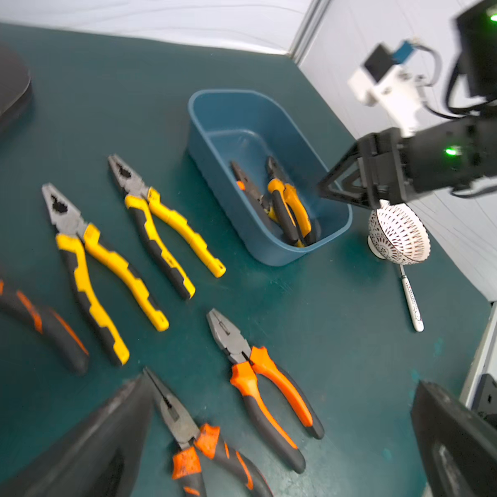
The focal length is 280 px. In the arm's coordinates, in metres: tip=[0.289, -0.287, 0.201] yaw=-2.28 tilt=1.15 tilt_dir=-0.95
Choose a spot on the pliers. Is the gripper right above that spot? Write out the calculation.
Pliers: pixel (250, 359)
Spot straight below the gripper: (177, 429)
Offset right in the image ≈ 0.057 m
Offset up in the image ≈ 0.056 m
Image right, in the arm's axes = (cos(yaw), sin(yaw)) = (cos(-2.28), sin(-2.28)) = (-0.651, -0.759)
Image up, in the arm's axes = (-sin(yaw), cos(yaw)) = (0.759, -0.651)
Move = offset right × image right + offset up × image up = 0.057 × (-0.651, -0.759) + 0.056 × (0.759, -0.651) = (0.005, -0.080) m
New position = tip + move = (0.289, -0.287) + (0.005, -0.080) = (0.294, -0.367) m
Distance to move = √(0.005² + (-0.080)²) = 0.080 m
Lined up (within 0.02 m)? 0.080 ≥ 0.02, so no
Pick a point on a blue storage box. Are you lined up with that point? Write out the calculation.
Blue storage box: pixel (244, 128)
Spot straight below the gripper: (177, 429)
Offset right in the image ≈ 0.020 m
Offset up in the image ≈ 0.380 m
Image right, in the arm's axes = (cos(yaw), sin(yaw)) = (cos(-2.28), sin(-2.28)) = (-0.651, -0.759)
Image up, in the arm's axes = (-sin(yaw), cos(yaw)) = (0.759, -0.651)
Move = offset right × image right + offset up × image up = 0.020 × (-0.651, -0.759) + 0.380 × (0.759, -0.651) = (0.275, -0.263) m
New position = tip + move = (0.289, -0.287) + (0.275, -0.263) = (0.564, -0.550) m
Distance to move = √(0.275² + (-0.263)²) = 0.381 m
Lined up (within 0.02 m)? 0.381 ≥ 0.02, so no
